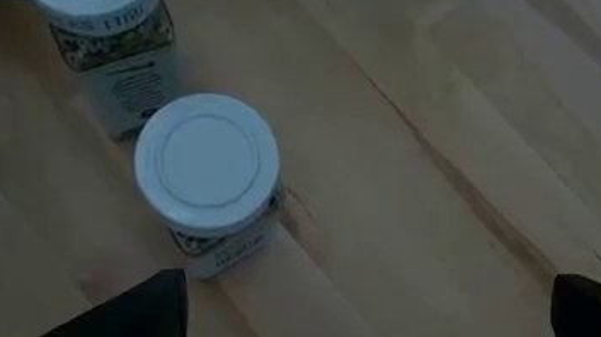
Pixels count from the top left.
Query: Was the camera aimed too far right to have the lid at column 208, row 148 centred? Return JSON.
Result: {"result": "yes"}
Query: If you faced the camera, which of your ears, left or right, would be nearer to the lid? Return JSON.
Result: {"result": "right"}
